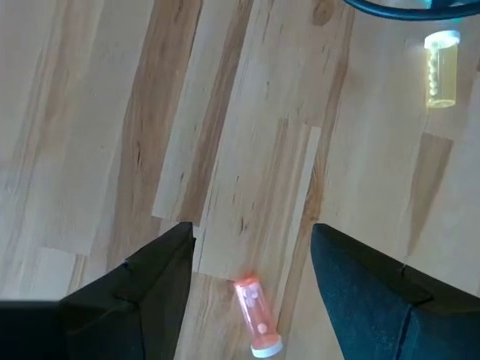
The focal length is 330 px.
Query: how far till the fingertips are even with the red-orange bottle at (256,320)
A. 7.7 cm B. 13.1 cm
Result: B
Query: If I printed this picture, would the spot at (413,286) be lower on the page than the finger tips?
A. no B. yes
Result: B
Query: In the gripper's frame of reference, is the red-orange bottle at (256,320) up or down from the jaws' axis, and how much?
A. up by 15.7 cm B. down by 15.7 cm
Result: B
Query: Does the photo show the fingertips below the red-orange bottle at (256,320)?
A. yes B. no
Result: B
